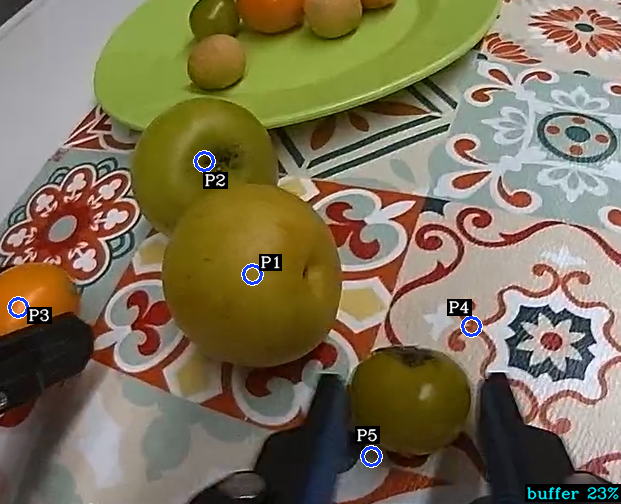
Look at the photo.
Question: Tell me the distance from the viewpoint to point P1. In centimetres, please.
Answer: 12

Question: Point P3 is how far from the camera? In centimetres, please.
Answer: 14

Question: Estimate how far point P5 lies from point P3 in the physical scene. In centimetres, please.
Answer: 11

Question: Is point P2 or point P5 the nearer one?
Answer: point P5

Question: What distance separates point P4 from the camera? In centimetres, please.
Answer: 15

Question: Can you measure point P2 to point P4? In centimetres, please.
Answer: 9

